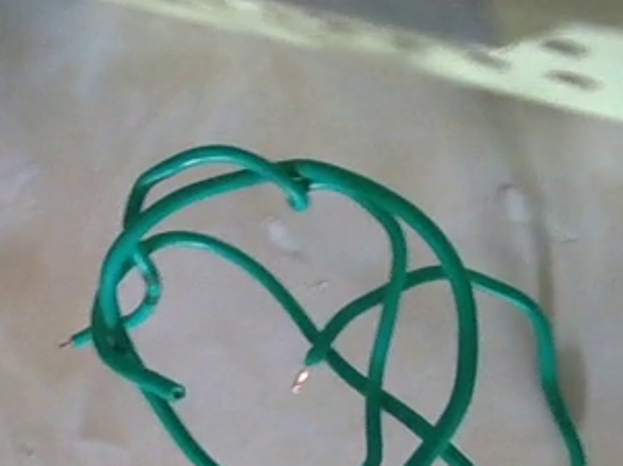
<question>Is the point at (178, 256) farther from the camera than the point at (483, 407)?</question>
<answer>Yes.</answer>
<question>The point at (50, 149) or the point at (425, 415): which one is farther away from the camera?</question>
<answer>The point at (50, 149).</answer>
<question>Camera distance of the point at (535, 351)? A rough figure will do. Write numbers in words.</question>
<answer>Fifteen centimetres.</answer>
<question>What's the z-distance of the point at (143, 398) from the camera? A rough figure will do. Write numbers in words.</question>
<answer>Nineteen centimetres.</answer>
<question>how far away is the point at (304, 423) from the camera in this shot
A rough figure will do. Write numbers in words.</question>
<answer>Seventeen centimetres.</answer>
